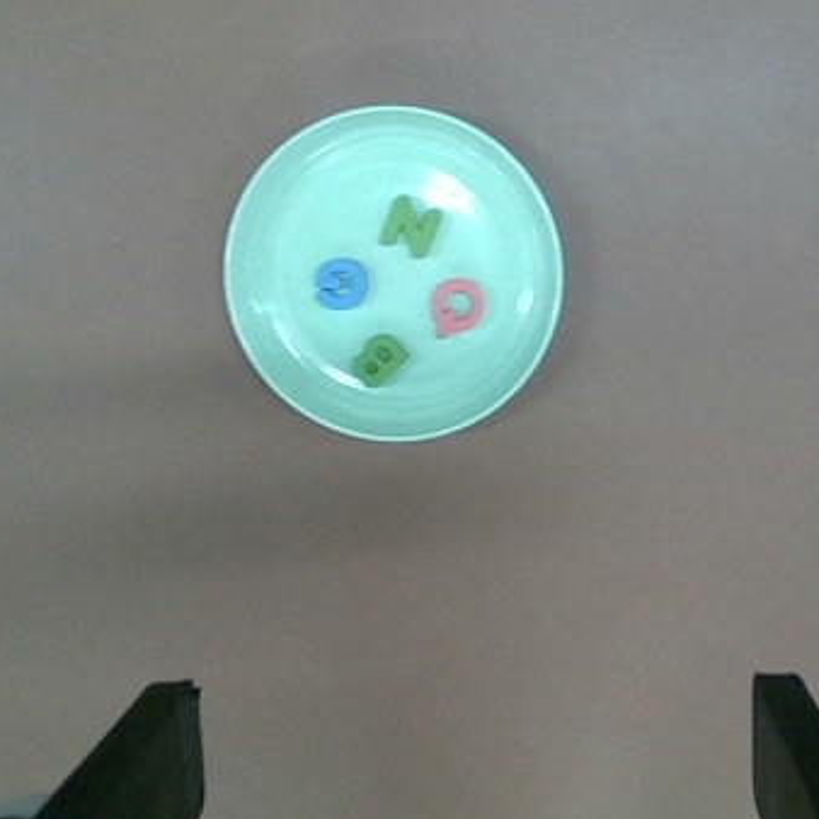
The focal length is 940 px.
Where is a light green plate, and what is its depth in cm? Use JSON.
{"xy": [396, 277], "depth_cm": 57.4}
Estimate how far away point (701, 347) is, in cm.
58.8
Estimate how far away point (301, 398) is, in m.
0.56
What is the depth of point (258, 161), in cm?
56.5
